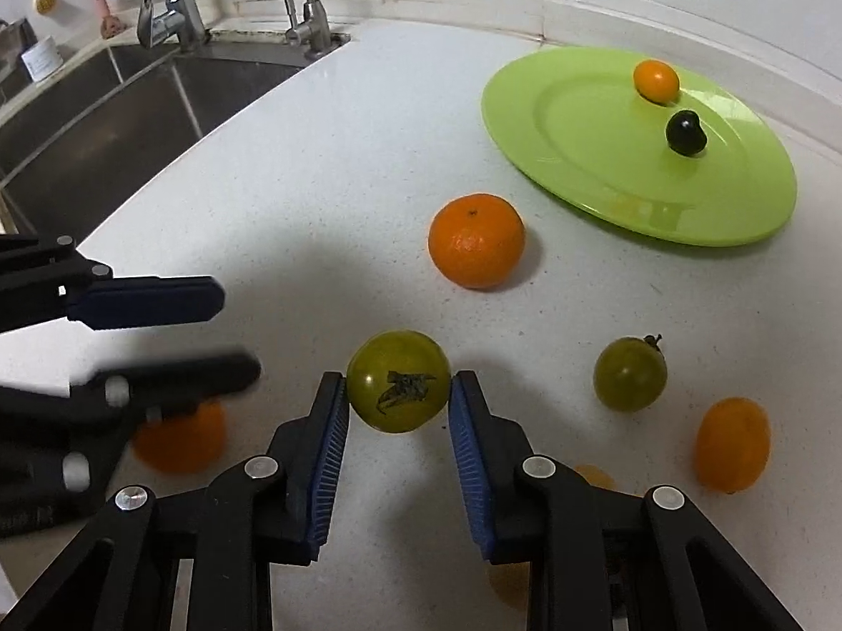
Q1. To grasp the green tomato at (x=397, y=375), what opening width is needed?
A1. 1.1 in

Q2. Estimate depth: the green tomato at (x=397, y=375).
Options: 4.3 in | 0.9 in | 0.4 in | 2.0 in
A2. 4.3 in

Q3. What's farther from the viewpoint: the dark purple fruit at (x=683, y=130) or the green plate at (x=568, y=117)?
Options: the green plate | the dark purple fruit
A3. the green plate

